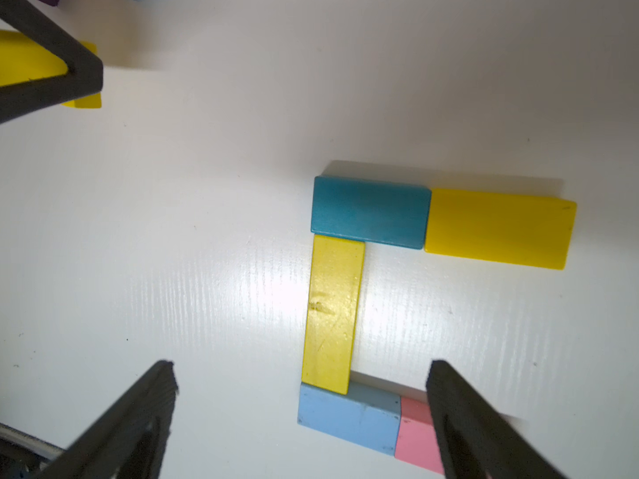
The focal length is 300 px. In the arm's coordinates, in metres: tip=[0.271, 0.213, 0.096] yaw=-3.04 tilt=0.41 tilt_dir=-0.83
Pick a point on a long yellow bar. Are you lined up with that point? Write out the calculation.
Long yellow bar: pixel (333, 315)
Where the gripper would land: (331, 291)
Offset right in the picture ≈ 0.001 m
Offset up in the picture ≈ -0.014 m
Picture right, in the arm's axes = (cos(yaw), sin(yaw)) = (cos(-3.04), sin(-3.04)) = (-0.995, -0.101)
Picture up, in the arm's axes = (-sin(yaw), cos(yaw)) = (0.101, -0.995)
Move = offset right · picture right + offset up · picture up = 0.001 · (-0.995, -0.101) + (-0.014) · (0.101, -0.995) = (-0.002, 0.014) m
New position = tip + move = (0.271, 0.213) + (-0.002, 0.014) = (0.269, 0.227) m
Distance to move = √((-0.002)² + 0.014²) = 0.014 m
Lined up (within 0.02 m)? 0.014 < 0.02, so yes
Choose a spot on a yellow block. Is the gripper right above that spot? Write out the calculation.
Yellow block: pixel (499, 227)
Where the gripper would land: (331, 291)
Offset right in the picture ≈ 0.078 m
Offset up in the picture ≈ 0.038 m
Picture right, in the arm's axes = (cos(yaw), sin(yaw)) = (cos(-3.04), sin(-3.04)) = (-0.995, -0.101)
Picture up, in the arm's axes = (-sin(yaw), cos(yaw)) = (0.101, -0.995)
Move = offset right · picture right + offset up · picture up = 0.078 · (-0.995, -0.101) + 0.038 · (0.101, -0.995) = (-0.074, -0.046) m
New position = tip + move = (0.271, 0.213) + (-0.074, -0.046) = (0.197, 0.167) m
Distance to move = √((-0.074)² + (-0.046)²) = 0.087 m
Lined up (within 0.02 m)? 0.087 ≥ 0.02, so no
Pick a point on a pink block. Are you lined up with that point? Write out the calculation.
Pink block: pixel (418, 435)
Where the gripper would land: (331, 291)
Offset right in the picture ≈ 0.051 m
Offset up in the picture ≈ -0.075 m
Picture right, in the arm's axes = (cos(yaw), sin(yaw)) = (cos(-3.04), sin(-3.04)) = (-0.995, -0.101)
Picture up, in the arm's axes = (-sin(yaw), cos(yaw)) = (0.101, -0.995)
Move = offset right · picture right + offset up · picture up = 0.051 · (-0.995, -0.101) + (-0.075) · (0.101, -0.995) = (-0.058, 0.069) m
New position = tip + move = (0.271, 0.213) + (-0.058, 0.069) = (0.213, 0.282) m
Distance to move = √((-0.058)² + 0.069²) = 0.090 m
Lined up (within 0.02 m)? 0.090 ≥ 0.02, so no
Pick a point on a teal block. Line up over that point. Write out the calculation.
Teal block: pixel (370, 211)
Where the gripper would land: (331, 291)
Offset right in the picture ≈ 0.019 m
Offset up in the picture ≈ 0.043 m
Picture right, in the arm's axes = (cos(yaw), sin(yaw)) = (cos(-3.04), sin(-3.04)) = (-0.995, -0.101)
Picture up, in the arm's axes = (-sin(yaw), cos(yaw)) = (0.101, -0.995)
Move = offset right · picture right + offset up · picture up = 0.019 · (-0.995, -0.101) + 0.043 · (0.101, -0.995) = (-0.015, -0.045) m
New position = tip + move = (0.271, 0.213) + (-0.015, -0.045) = (0.256, 0.168) m
Distance to move = √((-0.015)² + (-0.045)²) = 0.047 m
Lined up already (within 0.02 m)? 0.047 ≥ 0.02, so no
